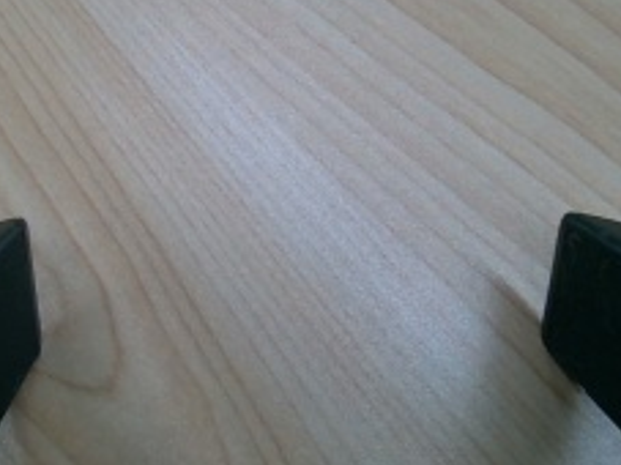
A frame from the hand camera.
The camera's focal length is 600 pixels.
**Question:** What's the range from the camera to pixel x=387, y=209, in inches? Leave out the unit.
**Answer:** 4.5

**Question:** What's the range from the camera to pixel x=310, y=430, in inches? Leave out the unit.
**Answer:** 3.7

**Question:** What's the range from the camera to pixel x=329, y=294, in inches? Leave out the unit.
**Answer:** 4.1

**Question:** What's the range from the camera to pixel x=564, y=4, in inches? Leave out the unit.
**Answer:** 5.6

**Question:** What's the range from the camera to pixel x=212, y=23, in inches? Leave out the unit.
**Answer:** 5.1

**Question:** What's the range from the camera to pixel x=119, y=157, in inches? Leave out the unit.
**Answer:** 4.4

